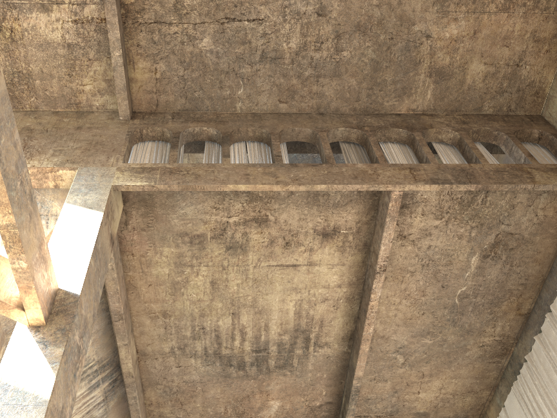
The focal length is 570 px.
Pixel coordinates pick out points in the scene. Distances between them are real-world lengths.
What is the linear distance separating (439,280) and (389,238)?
1998 mm

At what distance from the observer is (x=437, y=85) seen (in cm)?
1129

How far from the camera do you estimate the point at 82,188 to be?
859cm

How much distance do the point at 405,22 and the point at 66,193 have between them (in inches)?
258

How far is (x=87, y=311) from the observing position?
682cm

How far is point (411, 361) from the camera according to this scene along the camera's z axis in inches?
480

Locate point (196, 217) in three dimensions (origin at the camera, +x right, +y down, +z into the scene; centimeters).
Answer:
(-140, 14, 980)

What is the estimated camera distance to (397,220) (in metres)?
10.2

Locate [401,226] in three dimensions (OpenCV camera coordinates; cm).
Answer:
(219, 31, 1024)

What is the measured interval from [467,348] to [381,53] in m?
6.34

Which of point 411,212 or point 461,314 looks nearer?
point 411,212

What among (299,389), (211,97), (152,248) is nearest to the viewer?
(152,248)

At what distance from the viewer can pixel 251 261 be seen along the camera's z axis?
1040 cm

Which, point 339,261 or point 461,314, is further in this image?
point 461,314

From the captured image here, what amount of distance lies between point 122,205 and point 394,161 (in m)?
4.89

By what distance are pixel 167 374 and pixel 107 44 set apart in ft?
21.6

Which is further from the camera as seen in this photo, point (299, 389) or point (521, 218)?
point (299, 389)

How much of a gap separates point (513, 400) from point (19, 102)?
11.6 meters

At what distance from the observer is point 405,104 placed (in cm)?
1144

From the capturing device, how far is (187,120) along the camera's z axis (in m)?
10.8

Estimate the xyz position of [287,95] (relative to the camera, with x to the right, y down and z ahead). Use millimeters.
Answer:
(159, -2108, 11145)

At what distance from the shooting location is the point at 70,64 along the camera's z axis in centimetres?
1050

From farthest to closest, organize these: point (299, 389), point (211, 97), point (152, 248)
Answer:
1. point (299, 389)
2. point (211, 97)
3. point (152, 248)
